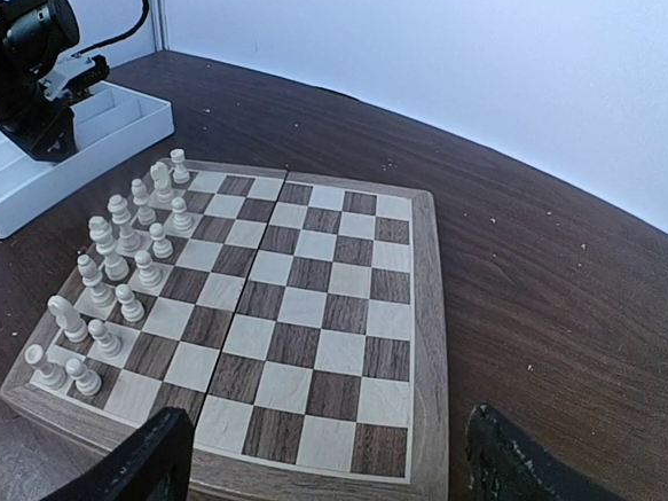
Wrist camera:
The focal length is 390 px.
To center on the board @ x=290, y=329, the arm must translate left.
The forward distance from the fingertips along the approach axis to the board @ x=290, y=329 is 13.5 centimetres.
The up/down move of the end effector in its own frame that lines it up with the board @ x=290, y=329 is 7.5 centimetres down.
